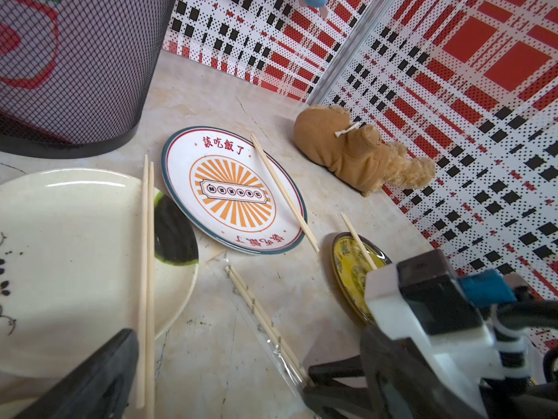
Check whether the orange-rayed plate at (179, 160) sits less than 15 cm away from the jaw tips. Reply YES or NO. NO.
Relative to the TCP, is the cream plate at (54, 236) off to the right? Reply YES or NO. NO.
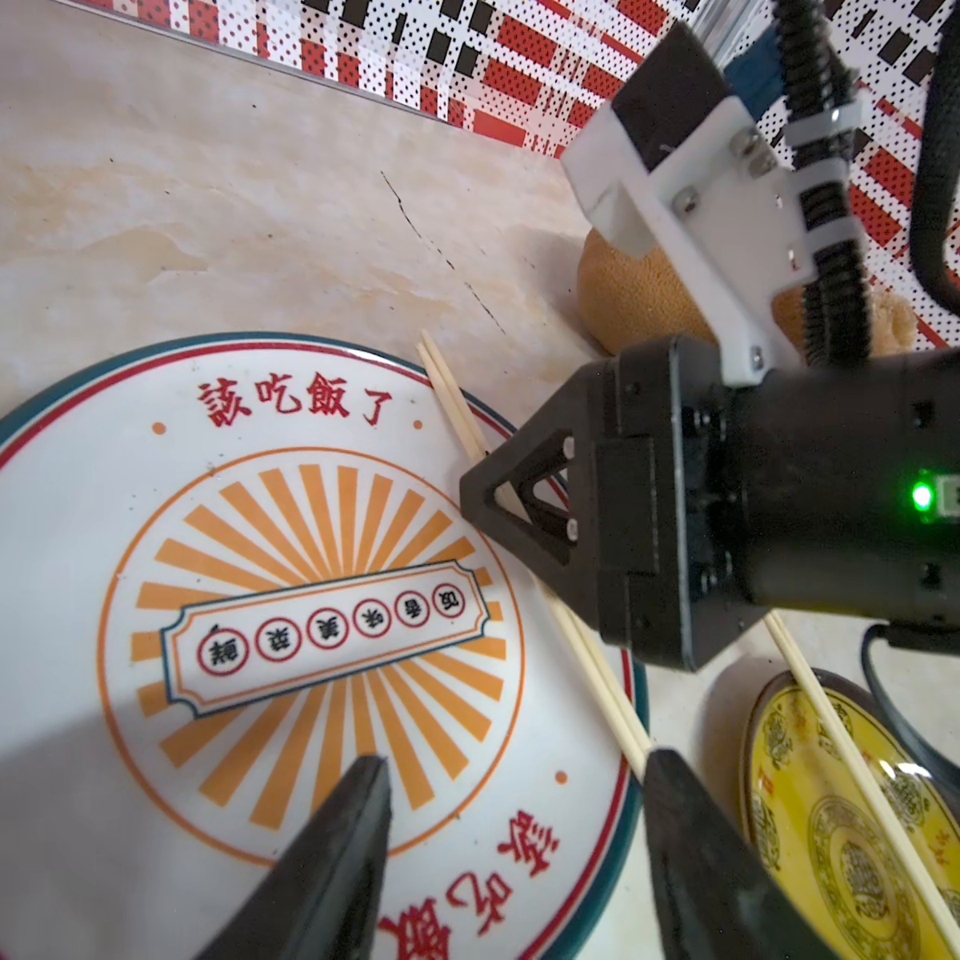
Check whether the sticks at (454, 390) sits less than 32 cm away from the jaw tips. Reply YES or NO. YES.
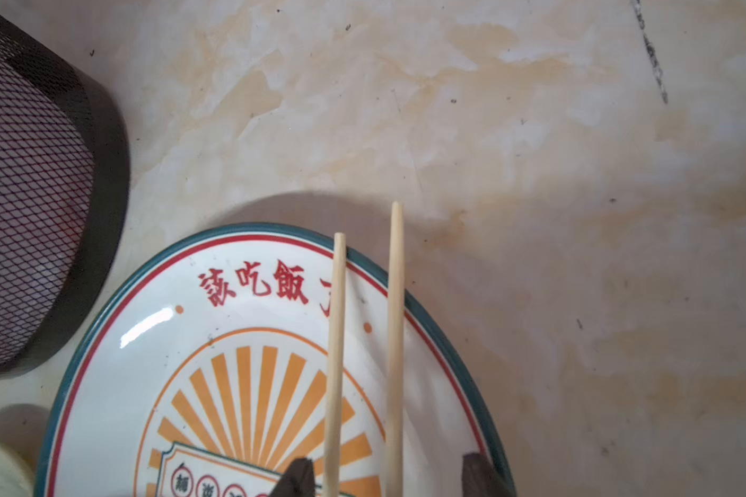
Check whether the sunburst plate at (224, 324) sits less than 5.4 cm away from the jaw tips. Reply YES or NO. NO.
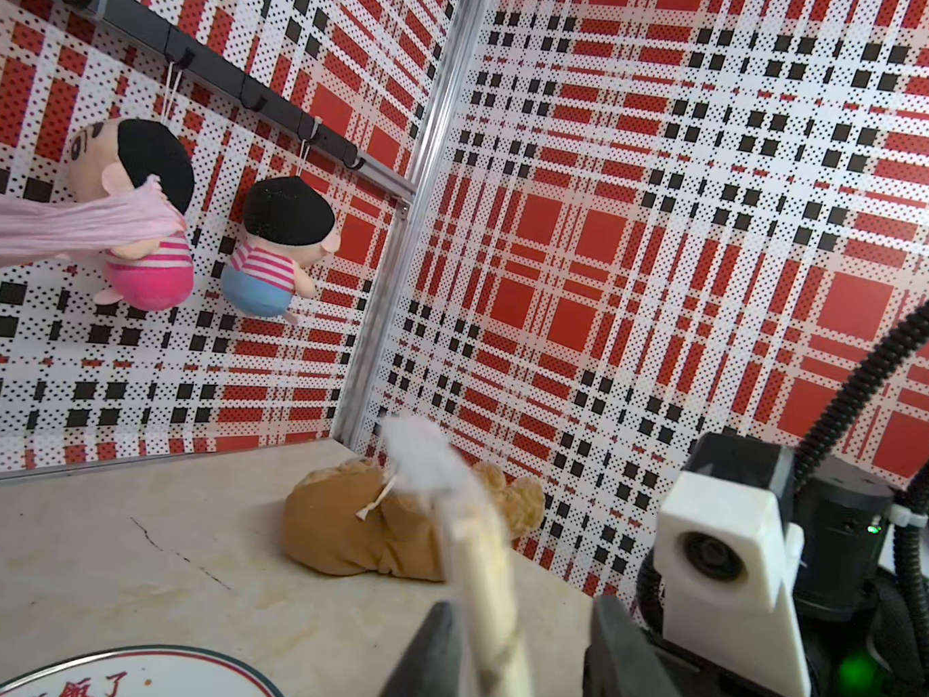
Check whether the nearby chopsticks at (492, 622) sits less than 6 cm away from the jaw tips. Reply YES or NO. YES.
